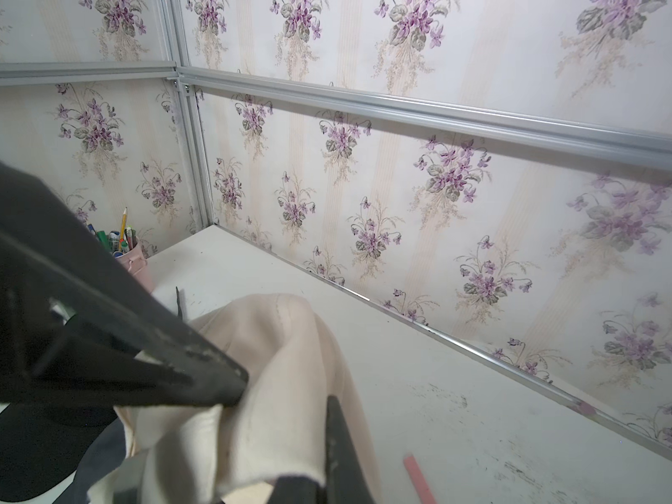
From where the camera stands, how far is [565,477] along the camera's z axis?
1.391 feet

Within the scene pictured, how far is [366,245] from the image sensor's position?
2.112 ft

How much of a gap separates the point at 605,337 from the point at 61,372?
66.9 centimetres

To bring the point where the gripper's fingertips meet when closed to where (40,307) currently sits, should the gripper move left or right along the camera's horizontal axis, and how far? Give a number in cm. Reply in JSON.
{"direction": "left", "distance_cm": 7.0}

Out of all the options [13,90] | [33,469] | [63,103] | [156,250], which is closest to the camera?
[33,469]

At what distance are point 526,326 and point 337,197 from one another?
1.415ft

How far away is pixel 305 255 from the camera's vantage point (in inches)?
29.16

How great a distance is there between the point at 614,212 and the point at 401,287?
0.350m

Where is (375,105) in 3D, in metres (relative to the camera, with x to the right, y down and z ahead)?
(0.063, -0.223, 0.466)

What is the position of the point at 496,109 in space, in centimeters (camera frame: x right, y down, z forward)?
(23.3, -19.4, 43.0)

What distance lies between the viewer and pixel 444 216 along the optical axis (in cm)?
53.8

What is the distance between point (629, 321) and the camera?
0.465 metres

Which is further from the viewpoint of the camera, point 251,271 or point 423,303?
point 251,271

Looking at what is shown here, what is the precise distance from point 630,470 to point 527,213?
0.375m

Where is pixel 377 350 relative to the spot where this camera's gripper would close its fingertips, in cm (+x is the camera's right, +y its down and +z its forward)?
(8.5, 12.7, 46.1)

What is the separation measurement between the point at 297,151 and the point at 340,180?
0.393 feet

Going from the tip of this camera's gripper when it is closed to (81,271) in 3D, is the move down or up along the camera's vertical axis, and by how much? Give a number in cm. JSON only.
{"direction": "up", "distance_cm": 4.6}

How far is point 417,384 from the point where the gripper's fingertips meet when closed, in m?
0.469

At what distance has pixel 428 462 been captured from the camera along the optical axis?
0.414 meters

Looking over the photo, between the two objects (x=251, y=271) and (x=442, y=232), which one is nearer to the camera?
(x=442, y=232)

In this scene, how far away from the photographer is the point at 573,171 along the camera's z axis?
0.422 meters

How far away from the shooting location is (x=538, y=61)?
38.9 centimetres

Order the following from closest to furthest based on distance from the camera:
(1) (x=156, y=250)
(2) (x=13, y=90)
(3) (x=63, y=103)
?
(2) (x=13, y=90) → (3) (x=63, y=103) → (1) (x=156, y=250)

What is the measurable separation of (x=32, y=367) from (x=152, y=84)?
2.520 feet

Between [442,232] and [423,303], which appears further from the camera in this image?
[423,303]

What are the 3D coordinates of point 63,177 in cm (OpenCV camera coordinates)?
(-57.2, -14.5, 54.8)

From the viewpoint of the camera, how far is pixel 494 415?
18.99 inches
